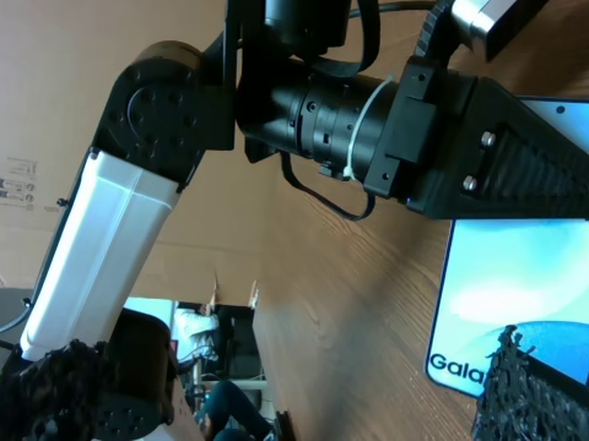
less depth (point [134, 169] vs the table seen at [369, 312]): Point [134, 169].
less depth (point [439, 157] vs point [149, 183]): Point [439, 157].
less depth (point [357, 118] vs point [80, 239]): Point [357, 118].
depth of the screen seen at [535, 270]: 20.7 centimetres.
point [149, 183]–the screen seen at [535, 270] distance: 21.8 centimetres.
